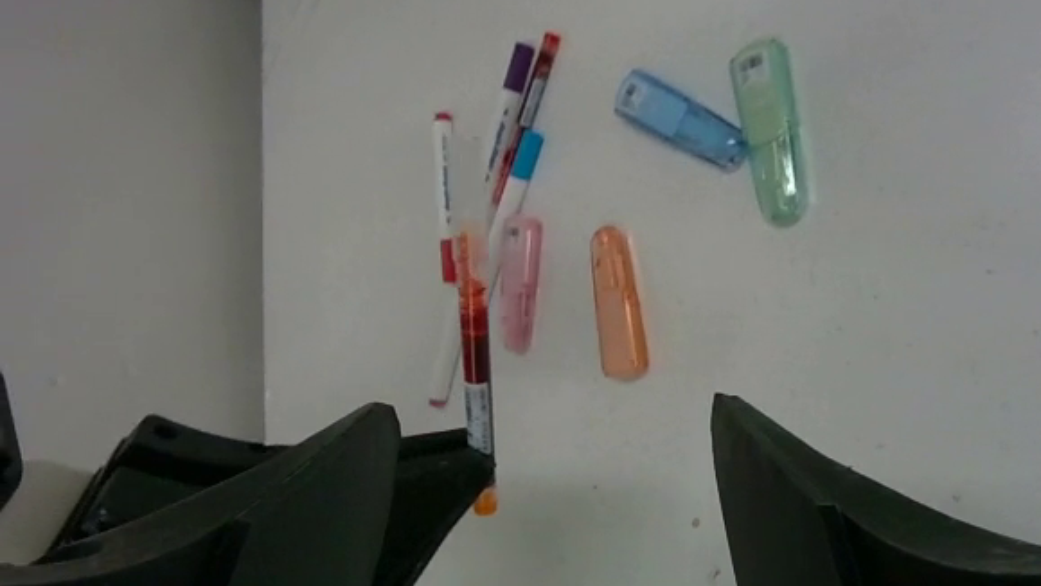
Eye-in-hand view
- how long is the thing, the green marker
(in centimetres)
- Best guess, 8.5 centimetres.
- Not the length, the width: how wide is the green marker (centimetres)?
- Just about 2.3 centimetres.
